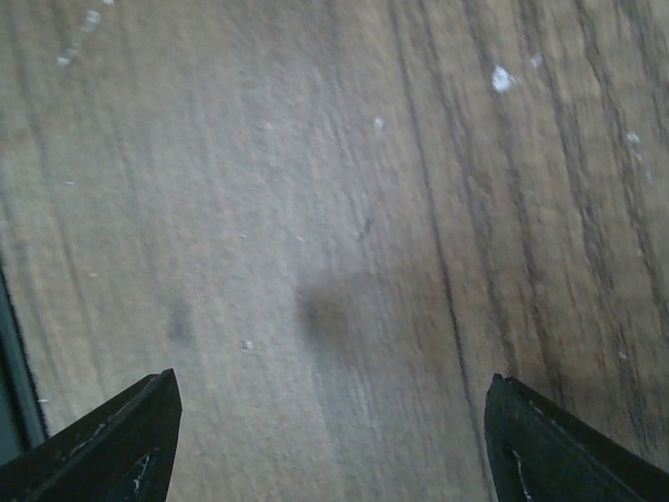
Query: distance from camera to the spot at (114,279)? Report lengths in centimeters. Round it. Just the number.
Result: 15
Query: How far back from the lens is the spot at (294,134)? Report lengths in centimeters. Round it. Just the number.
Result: 12
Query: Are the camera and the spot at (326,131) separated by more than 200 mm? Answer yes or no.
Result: No
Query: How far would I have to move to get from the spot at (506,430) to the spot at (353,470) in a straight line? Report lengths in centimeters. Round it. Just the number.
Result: 6
